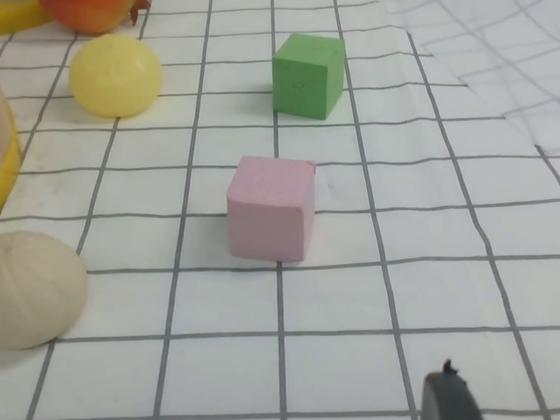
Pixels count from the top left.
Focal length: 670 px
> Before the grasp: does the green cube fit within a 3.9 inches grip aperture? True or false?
true
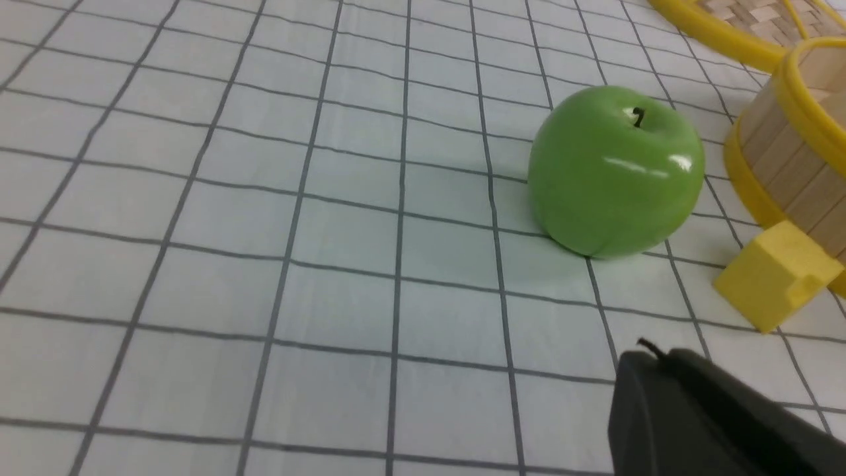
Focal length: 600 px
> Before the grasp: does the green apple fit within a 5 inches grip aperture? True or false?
true
